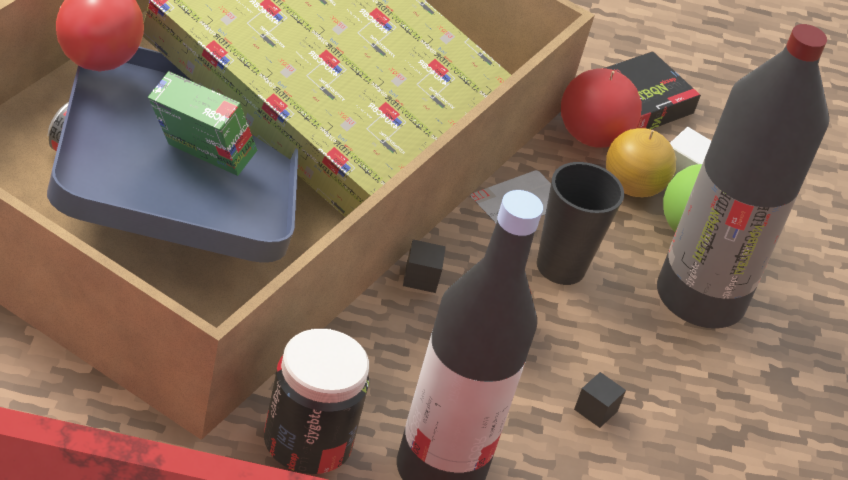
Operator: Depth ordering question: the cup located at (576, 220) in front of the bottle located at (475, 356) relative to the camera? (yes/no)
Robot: No.
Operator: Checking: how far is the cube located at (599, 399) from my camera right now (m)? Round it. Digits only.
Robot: 1.6
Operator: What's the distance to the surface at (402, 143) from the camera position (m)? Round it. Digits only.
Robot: 1.8
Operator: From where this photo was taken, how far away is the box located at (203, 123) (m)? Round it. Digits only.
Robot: 1.6
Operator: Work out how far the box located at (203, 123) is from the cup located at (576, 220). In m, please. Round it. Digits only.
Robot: 0.3
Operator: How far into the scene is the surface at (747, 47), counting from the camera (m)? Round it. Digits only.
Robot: 2.1
